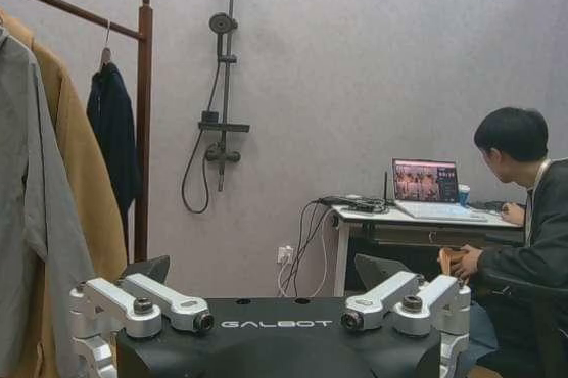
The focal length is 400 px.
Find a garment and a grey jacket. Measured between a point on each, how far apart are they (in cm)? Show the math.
Garment: at (108, 106), depth ≈ 112.7 cm
Grey jacket: at (6, 200), depth ≈ 75.9 cm
Offset in the image plane ≈ 24.8 cm
Depth offset = 112.7 - 75.9 = 36.8 cm
Straight-line distance = sqrt(offset in the image plane^2 + depth offset^2) = sqrt(24.8^2 + 36.8^2) = 44.4 cm
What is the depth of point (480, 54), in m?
2.248
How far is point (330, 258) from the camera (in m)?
2.308
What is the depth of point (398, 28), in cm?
222.7
